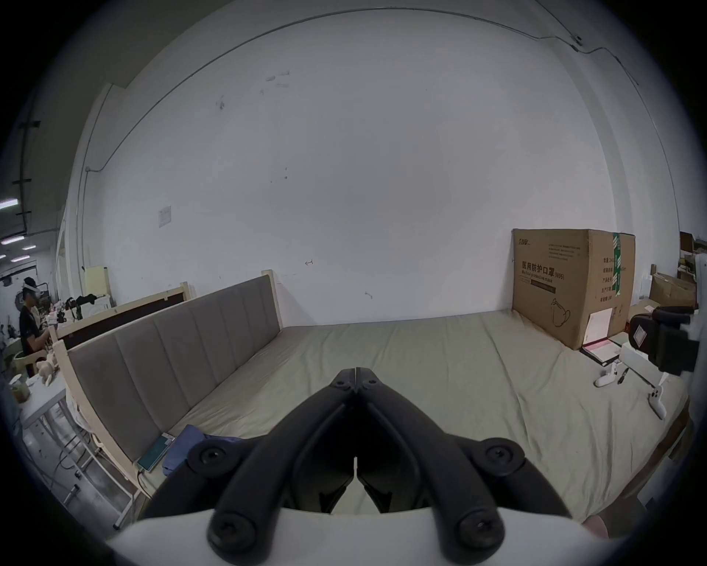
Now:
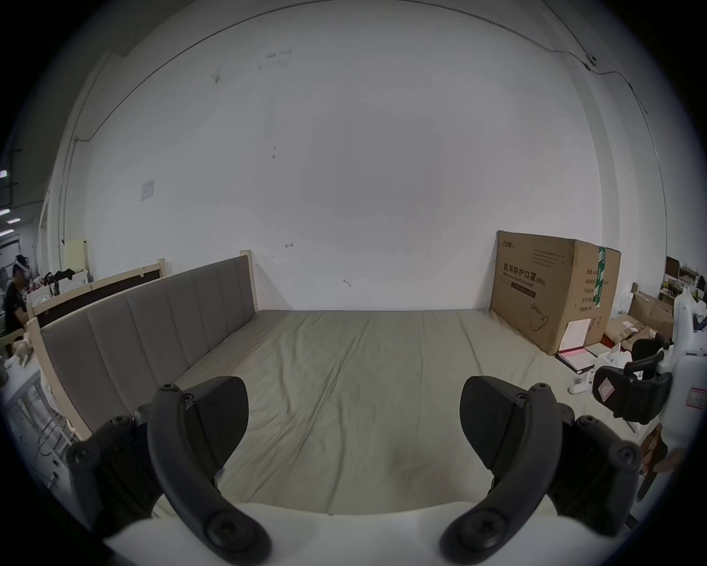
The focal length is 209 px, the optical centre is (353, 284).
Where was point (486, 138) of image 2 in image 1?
[490, 137]
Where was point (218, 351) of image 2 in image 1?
[246, 368]
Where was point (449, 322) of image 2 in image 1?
[472, 325]
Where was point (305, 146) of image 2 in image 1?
[315, 164]
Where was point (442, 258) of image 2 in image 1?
[460, 262]
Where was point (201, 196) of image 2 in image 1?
[219, 220]
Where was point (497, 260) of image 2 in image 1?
[515, 259]
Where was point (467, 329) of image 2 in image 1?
[491, 332]
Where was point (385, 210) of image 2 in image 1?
[400, 220]
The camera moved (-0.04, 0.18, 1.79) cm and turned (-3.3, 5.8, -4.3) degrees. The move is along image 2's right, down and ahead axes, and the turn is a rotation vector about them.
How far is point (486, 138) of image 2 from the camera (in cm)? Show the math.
In image 1: (490, 137)
Lens distortion: too large to triangulate
Depth ≈ 90.4 cm
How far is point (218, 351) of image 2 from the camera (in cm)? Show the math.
In image 1: (246, 368)
Lens distortion: too large to triangulate
Depth ≈ 74.9 cm
